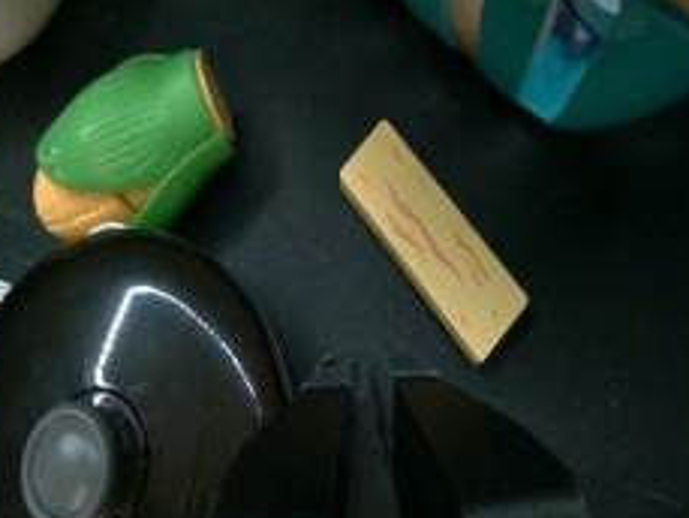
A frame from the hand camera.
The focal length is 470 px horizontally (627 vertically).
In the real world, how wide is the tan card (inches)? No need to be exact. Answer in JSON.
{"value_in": 1}
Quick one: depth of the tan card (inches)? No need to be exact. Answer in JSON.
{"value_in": 7}
